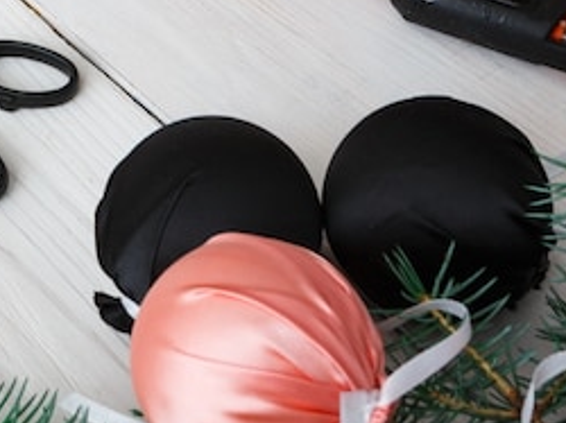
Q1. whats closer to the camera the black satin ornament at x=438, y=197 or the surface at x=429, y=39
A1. the black satin ornament at x=438, y=197

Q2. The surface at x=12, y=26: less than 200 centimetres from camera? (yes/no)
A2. yes

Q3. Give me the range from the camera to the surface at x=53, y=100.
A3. 86.8 centimetres

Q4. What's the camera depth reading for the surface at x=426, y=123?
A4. 77.0 centimetres

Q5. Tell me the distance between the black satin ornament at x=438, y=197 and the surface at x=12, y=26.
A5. 20.7 centimetres

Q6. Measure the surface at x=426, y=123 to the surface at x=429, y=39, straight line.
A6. 11.7 centimetres

